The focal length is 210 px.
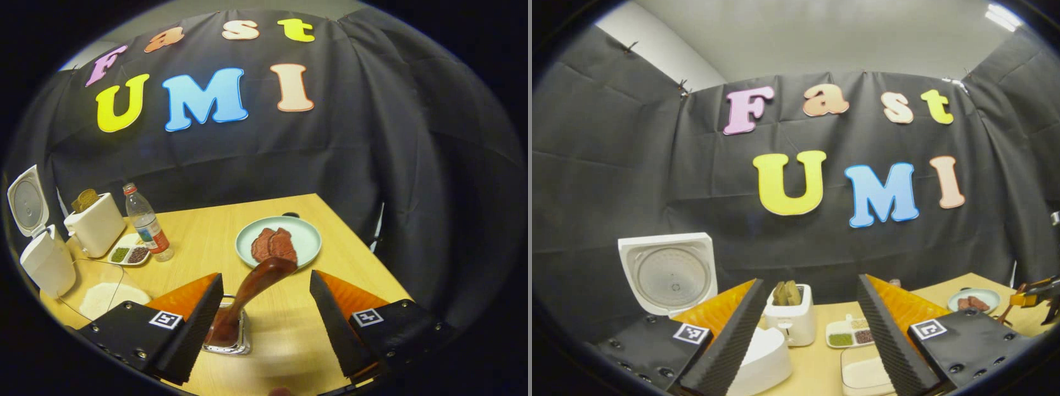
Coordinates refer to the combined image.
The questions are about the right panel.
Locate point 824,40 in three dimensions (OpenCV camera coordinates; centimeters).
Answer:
(30.1, -207.0, 165.0)

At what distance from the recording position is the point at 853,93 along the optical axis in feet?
3.17

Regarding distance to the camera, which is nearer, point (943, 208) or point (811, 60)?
point (943, 208)

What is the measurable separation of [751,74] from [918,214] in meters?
2.98

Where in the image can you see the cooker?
(762,360)

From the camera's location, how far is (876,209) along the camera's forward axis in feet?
2.97

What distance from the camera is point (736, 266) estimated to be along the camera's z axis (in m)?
0.93

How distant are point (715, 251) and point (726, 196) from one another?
0.33m

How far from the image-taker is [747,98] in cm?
106.9

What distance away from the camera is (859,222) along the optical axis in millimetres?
910

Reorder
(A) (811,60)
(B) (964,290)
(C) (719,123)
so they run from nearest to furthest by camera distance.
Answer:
(B) (964,290) < (C) (719,123) < (A) (811,60)

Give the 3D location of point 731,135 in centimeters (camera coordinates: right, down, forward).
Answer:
(-36.5, -39.3, 103.8)

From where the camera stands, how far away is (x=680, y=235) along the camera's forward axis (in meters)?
0.45

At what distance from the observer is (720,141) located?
1.04 m

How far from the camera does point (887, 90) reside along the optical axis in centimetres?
94.7

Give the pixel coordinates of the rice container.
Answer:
[865,376]

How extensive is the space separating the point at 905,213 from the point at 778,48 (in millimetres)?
2557

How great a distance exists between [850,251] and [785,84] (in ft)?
3.72
